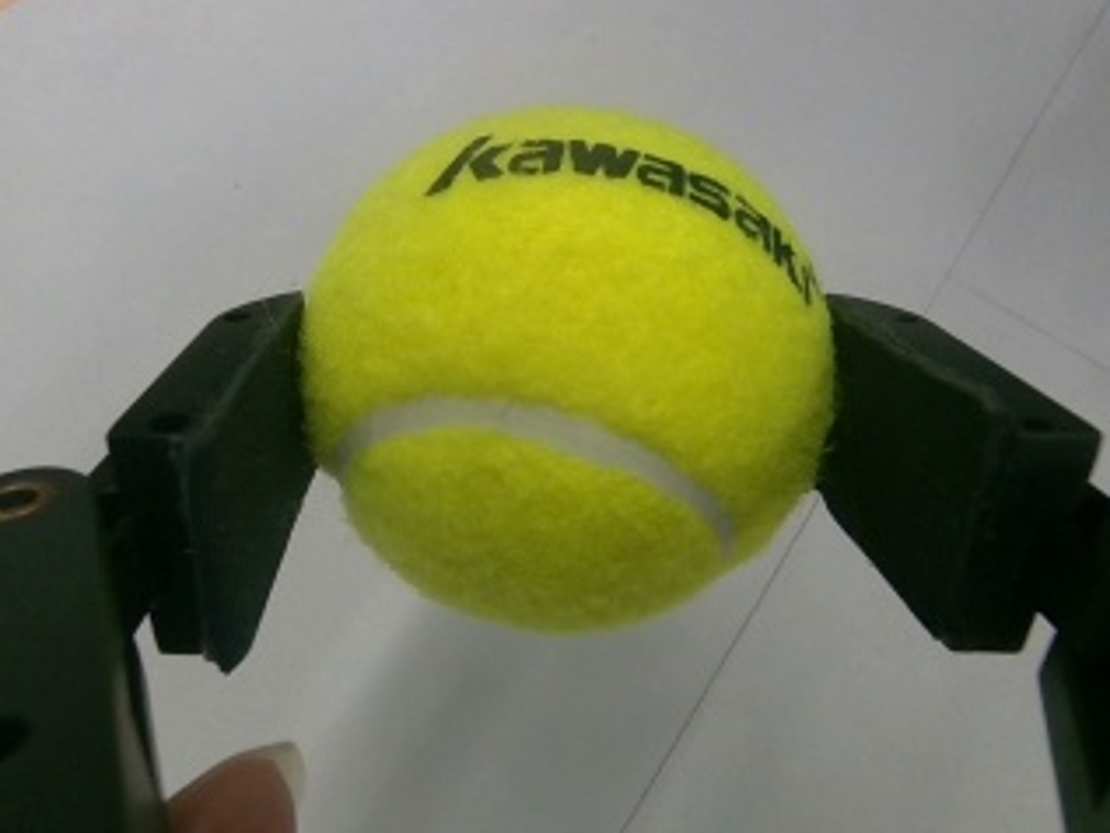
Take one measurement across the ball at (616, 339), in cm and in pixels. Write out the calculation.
Actual span ≈ 6.6 cm
Endpoints: (341, 485), (799, 243)
Apparent span = √((799 − 341)² + (485 − 243)²) = 518 px
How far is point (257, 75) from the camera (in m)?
0.24
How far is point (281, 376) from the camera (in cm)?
9.7
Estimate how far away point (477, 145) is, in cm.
9.3
